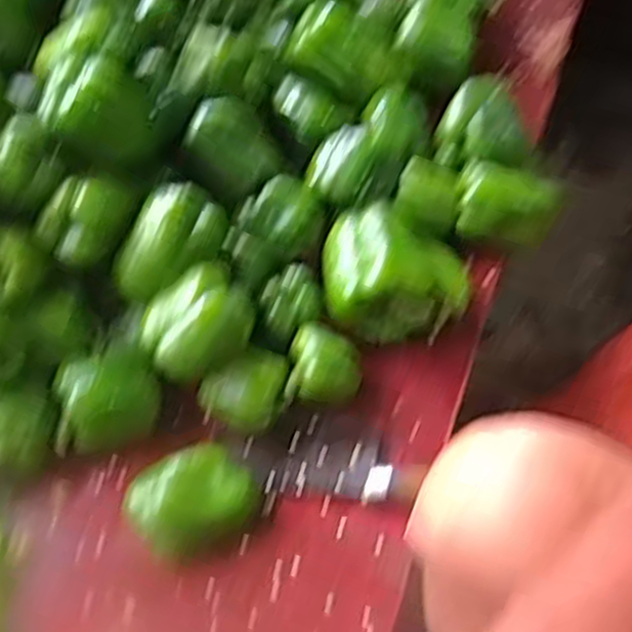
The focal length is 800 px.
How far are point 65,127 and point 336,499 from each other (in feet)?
1.171

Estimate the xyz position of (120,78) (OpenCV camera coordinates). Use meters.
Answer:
(-0.159, -0.187, 0.667)

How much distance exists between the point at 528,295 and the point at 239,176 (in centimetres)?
57.1

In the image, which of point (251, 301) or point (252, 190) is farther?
point (252, 190)

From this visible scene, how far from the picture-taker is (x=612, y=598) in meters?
0.296

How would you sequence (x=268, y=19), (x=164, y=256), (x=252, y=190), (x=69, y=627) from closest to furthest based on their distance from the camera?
(x=69, y=627)
(x=164, y=256)
(x=252, y=190)
(x=268, y=19)

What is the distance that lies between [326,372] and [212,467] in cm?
11.8

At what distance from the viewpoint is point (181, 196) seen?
2.130 feet

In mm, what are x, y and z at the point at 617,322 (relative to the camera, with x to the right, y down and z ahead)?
(418, 14, 1175)

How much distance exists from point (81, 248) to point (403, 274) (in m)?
0.255

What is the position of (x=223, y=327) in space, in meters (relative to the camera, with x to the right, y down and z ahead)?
(-0.071, 0.010, 0.611)

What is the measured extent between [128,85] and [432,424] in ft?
1.207

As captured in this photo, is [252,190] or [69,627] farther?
[252,190]

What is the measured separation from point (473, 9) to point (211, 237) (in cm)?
52.1

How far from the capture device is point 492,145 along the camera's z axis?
0.802 meters

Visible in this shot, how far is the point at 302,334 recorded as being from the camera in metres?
0.647

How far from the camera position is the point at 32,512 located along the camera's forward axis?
0.605 m

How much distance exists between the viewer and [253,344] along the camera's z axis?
0.633 m

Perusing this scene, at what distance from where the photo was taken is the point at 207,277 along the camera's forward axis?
61.7 cm

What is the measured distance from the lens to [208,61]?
0.756 m

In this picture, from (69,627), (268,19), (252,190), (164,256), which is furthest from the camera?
(268,19)

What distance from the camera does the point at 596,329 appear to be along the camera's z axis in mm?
1172

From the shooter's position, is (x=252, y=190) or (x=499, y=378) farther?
(x=499, y=378)
